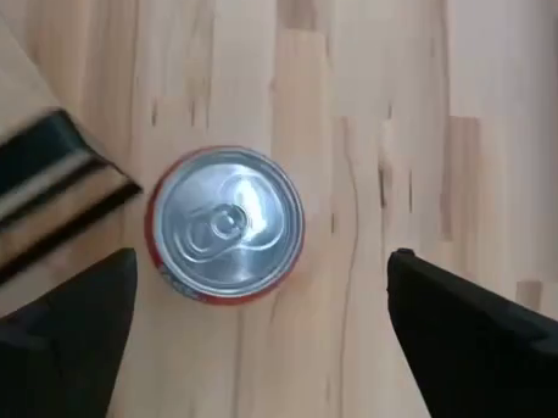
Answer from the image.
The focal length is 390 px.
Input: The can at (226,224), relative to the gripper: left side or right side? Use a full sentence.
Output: Compared with the jaws, the can at (226,224) is off to the left.
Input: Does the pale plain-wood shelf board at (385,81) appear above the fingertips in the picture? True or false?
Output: True.
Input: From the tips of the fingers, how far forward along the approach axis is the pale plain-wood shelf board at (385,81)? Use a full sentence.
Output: Looking down the gripper's axis, the fingertips are behind the pale plain-wood shelf board at (385,81) by 19.4 centimetres.
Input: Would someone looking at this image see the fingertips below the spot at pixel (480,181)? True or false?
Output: True.
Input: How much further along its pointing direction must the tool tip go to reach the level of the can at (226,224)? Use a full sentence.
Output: Depth-wise, along the approach, the can at (226,224) lies in front of the fingers by 3.0 centimetres.
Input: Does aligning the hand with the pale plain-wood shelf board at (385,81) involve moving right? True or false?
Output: true
